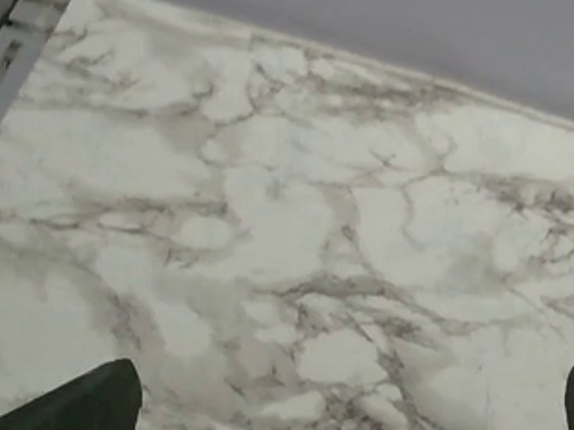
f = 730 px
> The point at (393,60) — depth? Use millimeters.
608 millimeters.
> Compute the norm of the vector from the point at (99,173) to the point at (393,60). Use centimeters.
25.2 centimeters.
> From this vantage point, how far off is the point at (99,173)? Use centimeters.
52.3 centimeters.
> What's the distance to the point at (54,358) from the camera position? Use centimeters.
45.2 centimeters.
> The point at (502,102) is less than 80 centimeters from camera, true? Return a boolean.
True
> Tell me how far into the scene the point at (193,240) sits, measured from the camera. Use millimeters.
503 millimeters.
